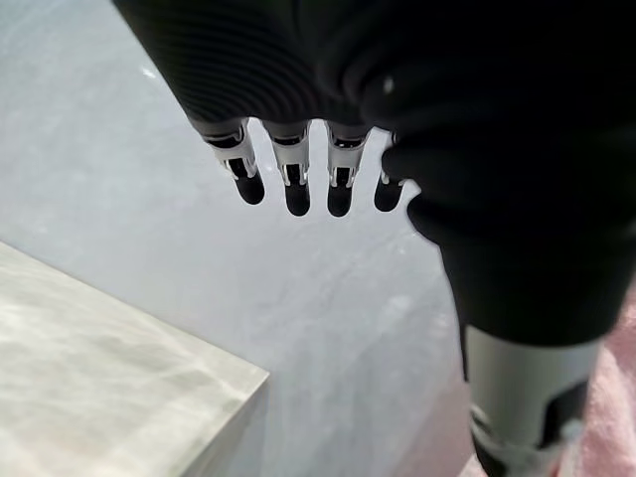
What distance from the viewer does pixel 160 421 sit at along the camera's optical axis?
12.9cm

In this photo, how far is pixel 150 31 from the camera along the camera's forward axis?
2.45 inches

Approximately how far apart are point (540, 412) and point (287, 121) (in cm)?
9.2

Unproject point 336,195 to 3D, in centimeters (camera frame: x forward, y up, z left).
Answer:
(17.6, 3.6, -0.7)

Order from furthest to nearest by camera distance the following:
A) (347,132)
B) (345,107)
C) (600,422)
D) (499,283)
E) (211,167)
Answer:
(211,167)
(600,422)
(347,132)
(345,107)
(499,283)

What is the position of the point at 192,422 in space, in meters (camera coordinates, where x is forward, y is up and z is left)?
(0.139, -0.073, 0.058)

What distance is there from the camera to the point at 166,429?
0.13m

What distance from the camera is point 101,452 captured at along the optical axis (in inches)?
3.85

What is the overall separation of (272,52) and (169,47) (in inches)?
0.87

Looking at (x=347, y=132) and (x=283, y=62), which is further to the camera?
(x=347, y=132)

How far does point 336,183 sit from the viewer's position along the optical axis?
0.543 ft

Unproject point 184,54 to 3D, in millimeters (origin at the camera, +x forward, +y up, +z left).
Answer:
(67, 44, 30)

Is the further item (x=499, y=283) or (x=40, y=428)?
(x=40, y=428)

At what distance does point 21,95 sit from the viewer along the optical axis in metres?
0.44

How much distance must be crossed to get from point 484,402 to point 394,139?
59 millimetres

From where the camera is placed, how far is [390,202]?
183 mm

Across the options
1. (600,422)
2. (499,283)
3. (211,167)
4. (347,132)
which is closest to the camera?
(499,283)

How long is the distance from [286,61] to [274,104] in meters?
0.02

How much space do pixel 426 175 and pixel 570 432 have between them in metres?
0.06

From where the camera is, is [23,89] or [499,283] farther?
[23,89]

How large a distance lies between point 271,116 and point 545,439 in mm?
101

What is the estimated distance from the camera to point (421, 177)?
0.06 metres

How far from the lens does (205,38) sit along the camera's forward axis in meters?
0.06
